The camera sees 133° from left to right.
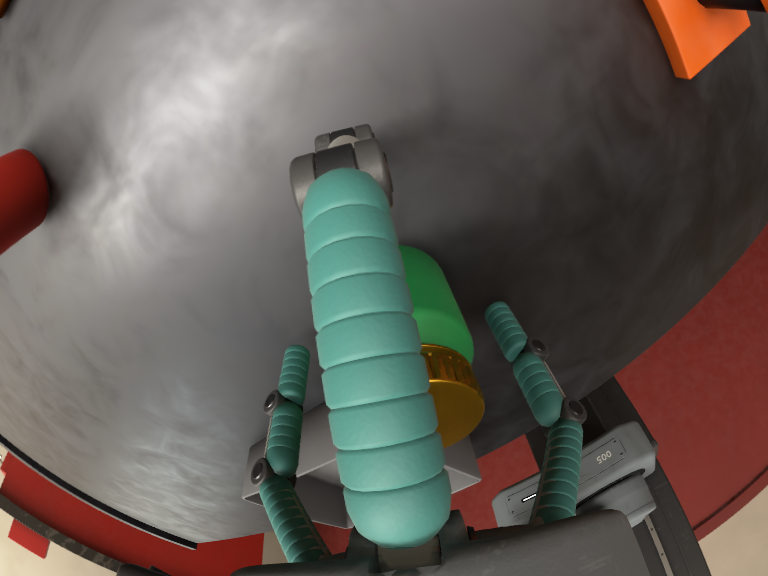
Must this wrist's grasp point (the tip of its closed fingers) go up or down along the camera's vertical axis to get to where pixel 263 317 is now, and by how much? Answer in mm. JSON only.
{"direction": "down", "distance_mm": 22}

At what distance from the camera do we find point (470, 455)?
0.267m

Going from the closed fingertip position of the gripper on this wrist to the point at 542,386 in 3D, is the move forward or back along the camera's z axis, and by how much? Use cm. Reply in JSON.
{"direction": "back", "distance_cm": 4.2}

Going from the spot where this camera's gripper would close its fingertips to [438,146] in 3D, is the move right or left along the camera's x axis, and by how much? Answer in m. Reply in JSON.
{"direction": "right", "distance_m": 0.028}

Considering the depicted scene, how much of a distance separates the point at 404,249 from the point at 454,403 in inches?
3.52

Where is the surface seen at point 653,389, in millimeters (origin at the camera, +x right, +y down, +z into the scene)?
(1584, 597, 1425)

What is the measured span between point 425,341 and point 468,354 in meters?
0.027

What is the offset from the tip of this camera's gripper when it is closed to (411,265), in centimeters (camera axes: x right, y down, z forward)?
(1.3, -0.9, -1.3)

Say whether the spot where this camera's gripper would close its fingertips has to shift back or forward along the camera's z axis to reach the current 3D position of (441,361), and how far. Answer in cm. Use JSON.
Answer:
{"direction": "back", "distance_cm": 6.0}

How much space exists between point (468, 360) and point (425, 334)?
0.029 m

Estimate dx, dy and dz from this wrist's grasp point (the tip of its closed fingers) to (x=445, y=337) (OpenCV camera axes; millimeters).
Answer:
(25, 22, -44)

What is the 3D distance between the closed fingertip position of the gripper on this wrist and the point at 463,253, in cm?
5.3

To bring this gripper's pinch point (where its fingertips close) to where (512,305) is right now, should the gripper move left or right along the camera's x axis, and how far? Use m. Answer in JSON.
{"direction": "right", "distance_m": 0.090}

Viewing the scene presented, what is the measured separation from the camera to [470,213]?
17.9cm

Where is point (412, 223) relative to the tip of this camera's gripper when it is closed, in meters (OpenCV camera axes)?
(0.015, -0.033, 0.003)

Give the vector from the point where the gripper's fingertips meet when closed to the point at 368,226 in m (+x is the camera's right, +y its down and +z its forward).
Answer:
(-0.003, -0.007, -0.127)

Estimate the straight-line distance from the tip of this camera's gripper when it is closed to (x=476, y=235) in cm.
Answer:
6.2

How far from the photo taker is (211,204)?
0.161 m

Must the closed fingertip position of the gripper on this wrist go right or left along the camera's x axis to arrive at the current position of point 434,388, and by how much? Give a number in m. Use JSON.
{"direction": "right", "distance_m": 0.017}

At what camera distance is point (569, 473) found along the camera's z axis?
0.093 meters
